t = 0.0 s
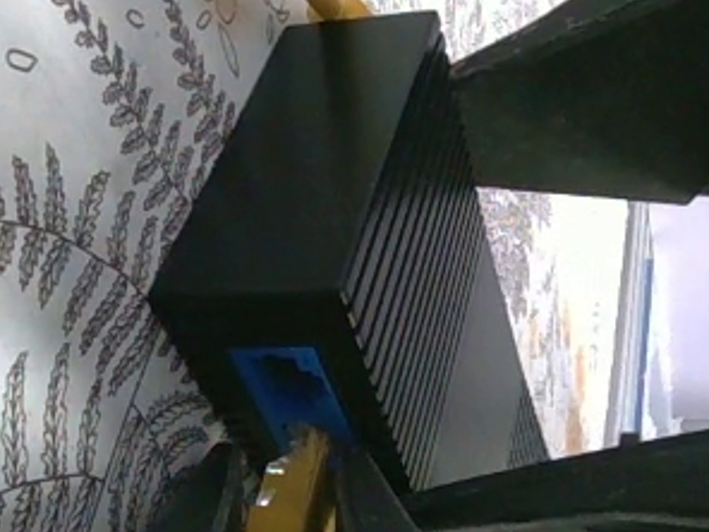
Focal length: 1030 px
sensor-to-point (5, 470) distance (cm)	10.9
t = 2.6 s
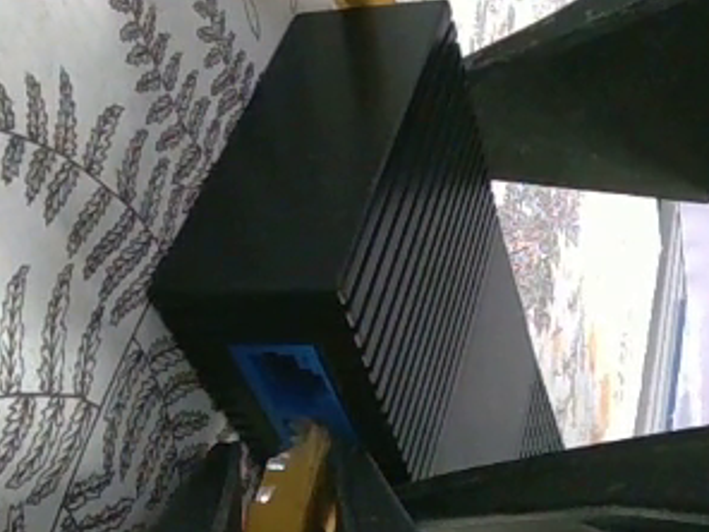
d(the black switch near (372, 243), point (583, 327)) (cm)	28.5
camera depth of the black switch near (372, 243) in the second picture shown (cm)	13.9
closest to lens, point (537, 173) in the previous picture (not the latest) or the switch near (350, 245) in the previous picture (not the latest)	switch near (350, 245) in the previous picture (not the latest)
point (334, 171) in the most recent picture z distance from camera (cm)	14.5
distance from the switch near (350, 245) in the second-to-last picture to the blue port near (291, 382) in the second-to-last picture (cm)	2.2
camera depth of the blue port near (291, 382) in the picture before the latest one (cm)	14.3
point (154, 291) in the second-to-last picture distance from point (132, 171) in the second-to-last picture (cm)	1.6
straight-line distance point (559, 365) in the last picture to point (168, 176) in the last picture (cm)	25.4
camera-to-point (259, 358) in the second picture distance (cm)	14.2
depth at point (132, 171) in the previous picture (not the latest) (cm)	13.6
